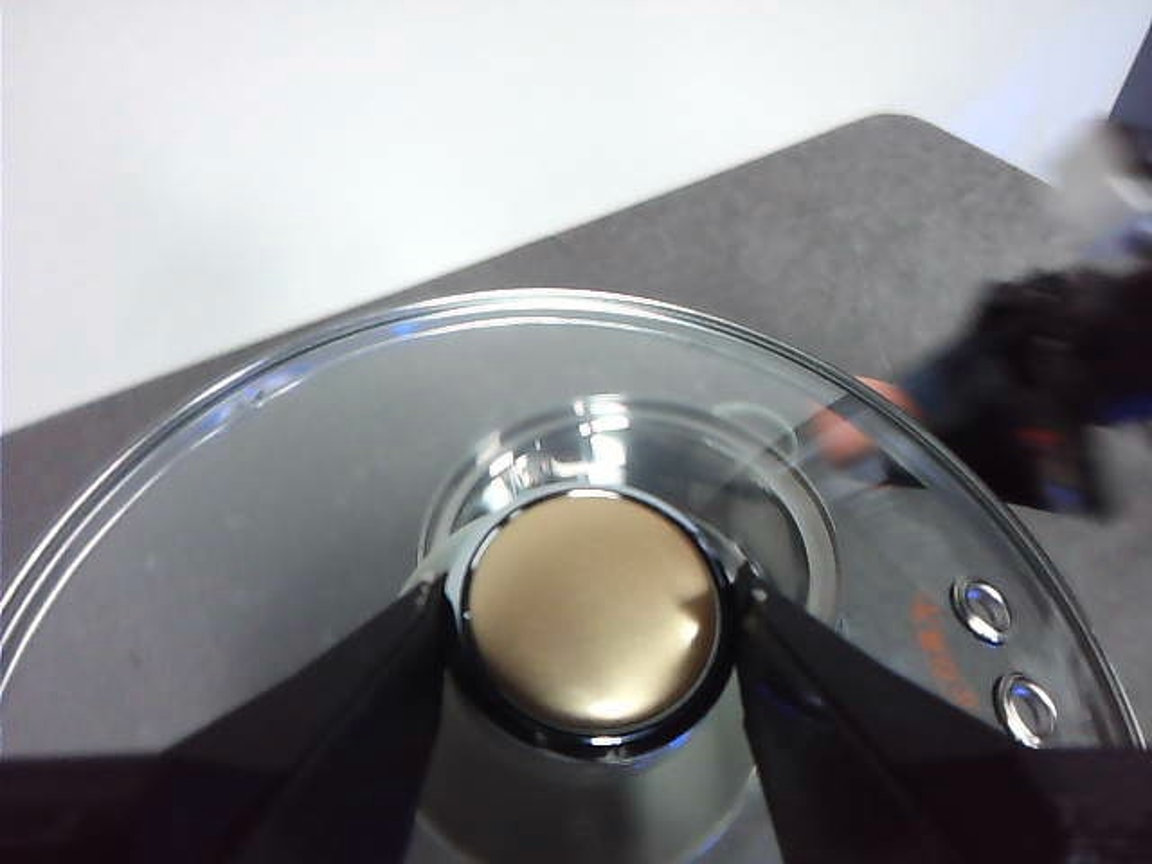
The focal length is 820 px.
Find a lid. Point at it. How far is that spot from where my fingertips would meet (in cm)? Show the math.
Where the fingertips would meet: at (588, 597), depth ≈ 13.3 cm
Lid: at (281, 508), depth ≈ 19.3 cm
Forward = object depth - fingertip depth = 19.3 - 13.3 = 6.0 cm
Right of the fingertips ≈ -7.2 cm
Down from the fingertips ≈ -0.9 cm
Distance = √(forward² + right² + down²) = √(6.0² + (-7.2)² + (-0.9)²) = 9.4 cm
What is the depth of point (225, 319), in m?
0.77
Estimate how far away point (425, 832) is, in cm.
12.6
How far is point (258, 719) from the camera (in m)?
0.09
